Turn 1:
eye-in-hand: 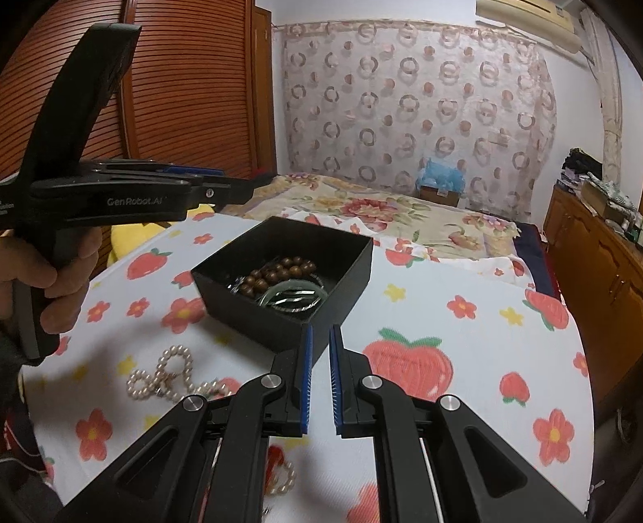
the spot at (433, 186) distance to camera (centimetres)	166
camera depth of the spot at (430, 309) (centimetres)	24
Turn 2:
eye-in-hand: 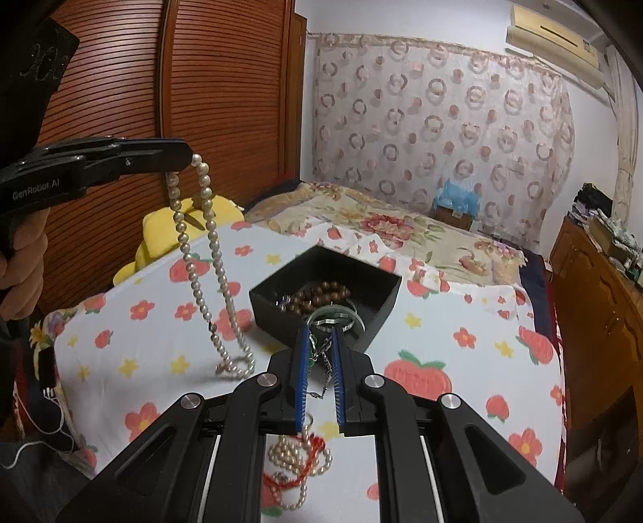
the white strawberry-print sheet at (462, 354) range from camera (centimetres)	26
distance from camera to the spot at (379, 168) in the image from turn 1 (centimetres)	197
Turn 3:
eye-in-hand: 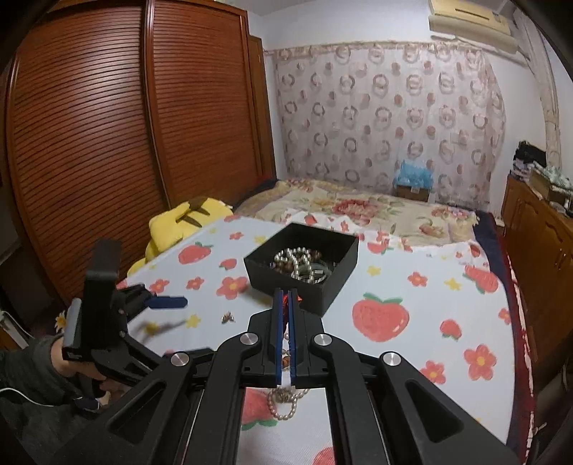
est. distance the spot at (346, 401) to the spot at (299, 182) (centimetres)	155
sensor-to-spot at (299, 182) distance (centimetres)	153
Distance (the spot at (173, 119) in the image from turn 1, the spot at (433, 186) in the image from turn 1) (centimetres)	168
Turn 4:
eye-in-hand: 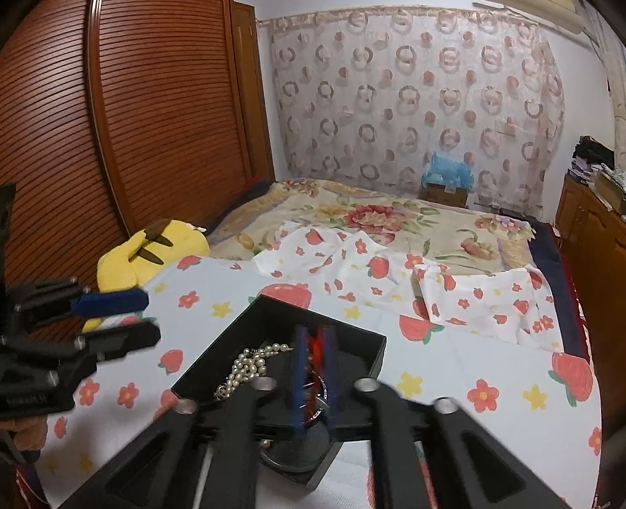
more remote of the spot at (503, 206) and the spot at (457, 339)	spot at (503, 206)
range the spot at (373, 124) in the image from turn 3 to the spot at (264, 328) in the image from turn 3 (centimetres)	215
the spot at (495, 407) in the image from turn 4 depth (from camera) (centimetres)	16
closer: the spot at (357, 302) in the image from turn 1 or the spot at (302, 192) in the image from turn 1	spot at (357, 302) in the image from turn 1
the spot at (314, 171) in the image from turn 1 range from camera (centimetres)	224
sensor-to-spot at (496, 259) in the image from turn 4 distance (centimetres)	78
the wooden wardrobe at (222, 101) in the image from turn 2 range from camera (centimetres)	82
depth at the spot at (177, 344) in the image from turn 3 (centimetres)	25
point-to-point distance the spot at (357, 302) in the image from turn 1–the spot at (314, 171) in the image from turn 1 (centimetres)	217
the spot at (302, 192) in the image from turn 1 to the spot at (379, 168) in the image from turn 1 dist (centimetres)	100
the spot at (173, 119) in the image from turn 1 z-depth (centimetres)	76
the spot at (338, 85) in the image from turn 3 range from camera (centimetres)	167
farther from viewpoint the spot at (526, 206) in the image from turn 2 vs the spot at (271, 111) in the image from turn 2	spot at (526, 206) in the image from turn 2
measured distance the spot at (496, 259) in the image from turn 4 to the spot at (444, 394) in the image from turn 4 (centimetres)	83
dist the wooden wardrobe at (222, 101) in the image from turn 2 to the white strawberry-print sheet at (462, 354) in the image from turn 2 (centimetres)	117
